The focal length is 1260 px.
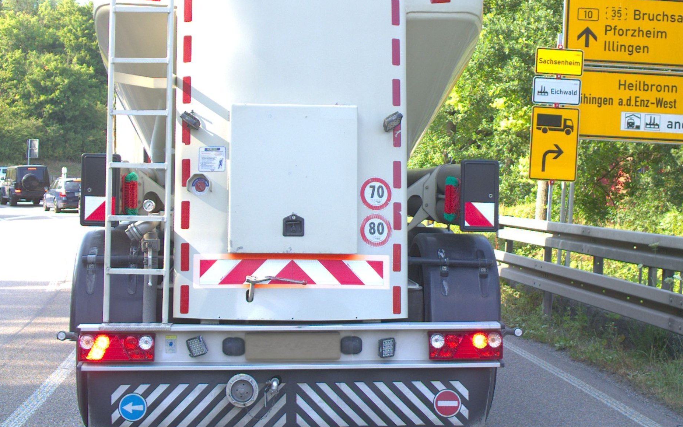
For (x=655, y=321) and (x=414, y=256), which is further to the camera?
(x=655, y=321)

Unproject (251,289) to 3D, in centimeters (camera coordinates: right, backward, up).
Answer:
(-51, -710, -43)

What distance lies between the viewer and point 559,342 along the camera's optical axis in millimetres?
12270

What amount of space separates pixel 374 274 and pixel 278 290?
0.55 meters

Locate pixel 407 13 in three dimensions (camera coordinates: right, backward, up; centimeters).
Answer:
(39, -740, 117)

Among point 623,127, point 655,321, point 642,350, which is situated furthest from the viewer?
point 623,127

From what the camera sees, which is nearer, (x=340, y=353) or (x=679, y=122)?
(x=340, y=353)

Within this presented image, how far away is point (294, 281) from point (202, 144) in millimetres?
978

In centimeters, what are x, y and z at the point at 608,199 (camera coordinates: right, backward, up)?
(665, -3144, 34)

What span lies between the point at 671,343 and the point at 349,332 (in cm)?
323

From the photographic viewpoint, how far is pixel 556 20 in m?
23.1

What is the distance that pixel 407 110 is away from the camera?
7.32 m

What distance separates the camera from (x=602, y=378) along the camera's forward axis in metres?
10.4

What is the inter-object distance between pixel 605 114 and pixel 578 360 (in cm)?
689

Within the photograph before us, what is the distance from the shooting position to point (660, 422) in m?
8.49

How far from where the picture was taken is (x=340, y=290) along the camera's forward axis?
7.12 meters

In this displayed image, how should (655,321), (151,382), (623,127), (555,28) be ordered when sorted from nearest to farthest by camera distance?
(151,382), (655,321), (623,127), (555,28)

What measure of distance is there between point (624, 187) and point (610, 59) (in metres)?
15.1

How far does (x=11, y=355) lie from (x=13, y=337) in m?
1.25

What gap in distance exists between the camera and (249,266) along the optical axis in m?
7.10

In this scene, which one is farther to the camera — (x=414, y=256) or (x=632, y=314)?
(x=632, y=314)

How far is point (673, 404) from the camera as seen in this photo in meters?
8.89

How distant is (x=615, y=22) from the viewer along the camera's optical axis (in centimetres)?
1757
